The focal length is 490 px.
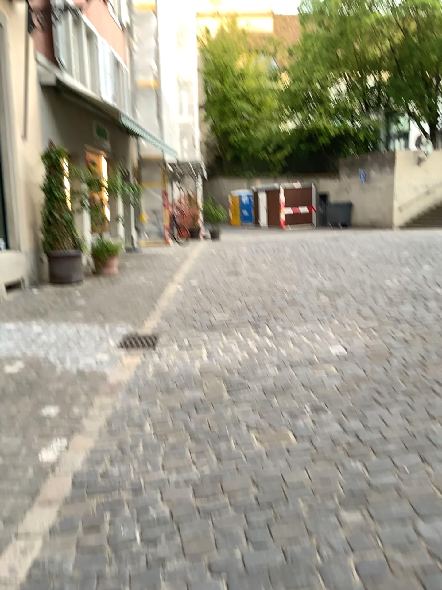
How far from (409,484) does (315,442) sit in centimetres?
58

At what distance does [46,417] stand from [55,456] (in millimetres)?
527

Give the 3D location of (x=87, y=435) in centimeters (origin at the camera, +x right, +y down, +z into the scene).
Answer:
(-84, 89, 306)

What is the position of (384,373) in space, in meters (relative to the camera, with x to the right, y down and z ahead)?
(1.22, 0.60, 3.68)

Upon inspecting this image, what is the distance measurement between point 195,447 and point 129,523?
0.68 m

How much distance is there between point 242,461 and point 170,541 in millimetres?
673

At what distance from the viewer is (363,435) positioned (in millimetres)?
2812

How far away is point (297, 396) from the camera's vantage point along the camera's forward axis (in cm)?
342

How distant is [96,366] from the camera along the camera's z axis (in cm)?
418

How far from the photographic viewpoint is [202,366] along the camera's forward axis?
4156 millimetres

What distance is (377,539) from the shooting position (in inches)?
79.5

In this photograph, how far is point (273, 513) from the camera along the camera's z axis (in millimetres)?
2221

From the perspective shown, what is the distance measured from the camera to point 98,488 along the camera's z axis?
2508 mm

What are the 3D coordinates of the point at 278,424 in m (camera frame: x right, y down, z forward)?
(0.35, 0.81, 3.04)

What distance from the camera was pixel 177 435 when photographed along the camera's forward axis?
2992mm

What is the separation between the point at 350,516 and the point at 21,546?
1.44m

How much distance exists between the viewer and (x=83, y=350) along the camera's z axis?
4523mm
